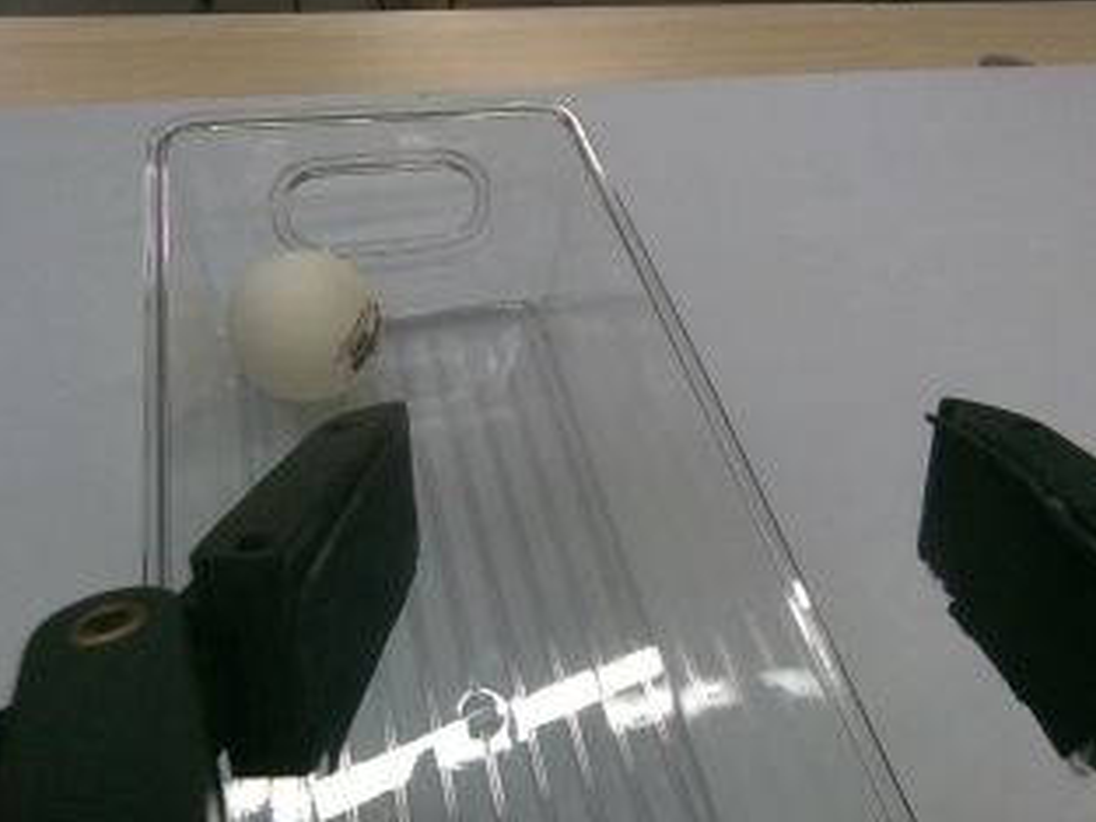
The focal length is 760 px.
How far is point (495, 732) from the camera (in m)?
0.17
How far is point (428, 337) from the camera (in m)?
0.23
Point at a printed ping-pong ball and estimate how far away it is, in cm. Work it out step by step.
Position in the image: (302, 327)
Opposite edges: (229, 327), (379, 327)
Size in the image = 379 - 229 = 150 px
Actual size ~ 3.7 cm
Distance from the camera = focal length * actual size / size in the image = 760 * 3.7 / 150 = 18.7 cm
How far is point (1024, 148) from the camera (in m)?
0.35
